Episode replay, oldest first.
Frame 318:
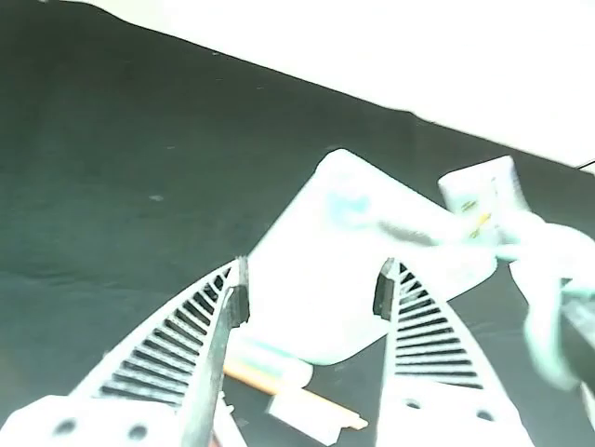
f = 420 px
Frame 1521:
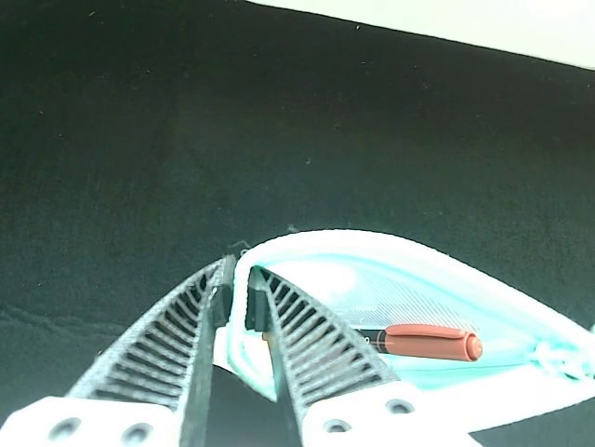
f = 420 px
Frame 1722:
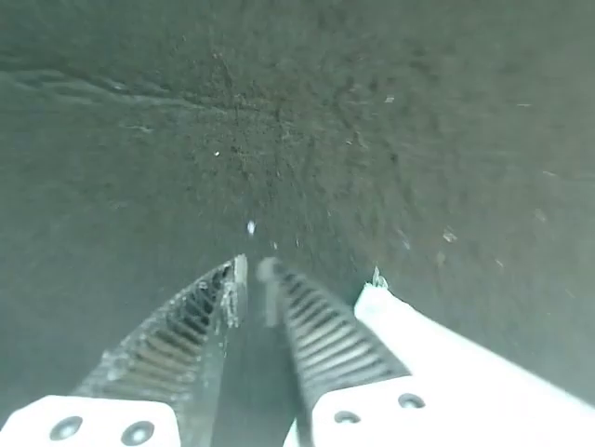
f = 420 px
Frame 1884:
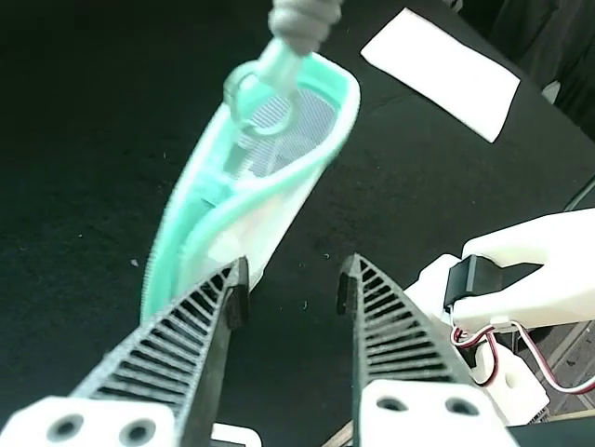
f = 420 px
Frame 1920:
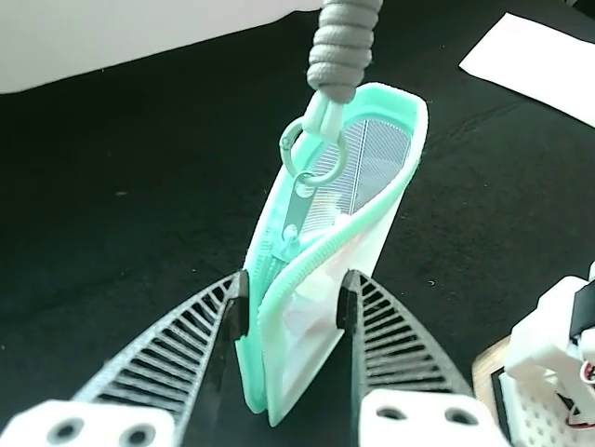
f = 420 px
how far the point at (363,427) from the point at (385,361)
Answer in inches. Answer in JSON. {"answer_in": 0.9}
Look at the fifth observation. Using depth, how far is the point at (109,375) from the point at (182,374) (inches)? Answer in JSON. {"answer_in": 0.6}
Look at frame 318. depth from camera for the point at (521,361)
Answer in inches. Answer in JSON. {"answer_in": 14.9}
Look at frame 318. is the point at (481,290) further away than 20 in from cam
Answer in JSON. {"answer": false}
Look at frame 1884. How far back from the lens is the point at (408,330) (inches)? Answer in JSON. {"answer_in": 4.1}
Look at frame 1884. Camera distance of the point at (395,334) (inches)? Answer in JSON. {"answer_in": 4.0}
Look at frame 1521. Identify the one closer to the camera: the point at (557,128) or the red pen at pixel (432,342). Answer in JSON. {"answer": "red pen at pixel (432,342)"}
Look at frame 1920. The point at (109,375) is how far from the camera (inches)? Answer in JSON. {"answer_in": 3.5}
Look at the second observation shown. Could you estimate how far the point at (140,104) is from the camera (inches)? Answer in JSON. {"answer_in": 11.2}
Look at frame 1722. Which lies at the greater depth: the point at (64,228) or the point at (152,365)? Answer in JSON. {"answer": "point at (64,228)"}
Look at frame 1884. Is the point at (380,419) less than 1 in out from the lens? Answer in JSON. {"answer": false}
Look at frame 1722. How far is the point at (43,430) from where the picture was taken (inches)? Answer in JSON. {"answer_in": 2.8}
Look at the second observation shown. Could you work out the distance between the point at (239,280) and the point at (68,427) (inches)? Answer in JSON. {"answer_in": 2.5}
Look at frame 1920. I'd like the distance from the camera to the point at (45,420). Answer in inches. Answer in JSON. {"answer_in": 2.9}
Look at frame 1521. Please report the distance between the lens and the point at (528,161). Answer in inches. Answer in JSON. {"answer_in": 10.2}
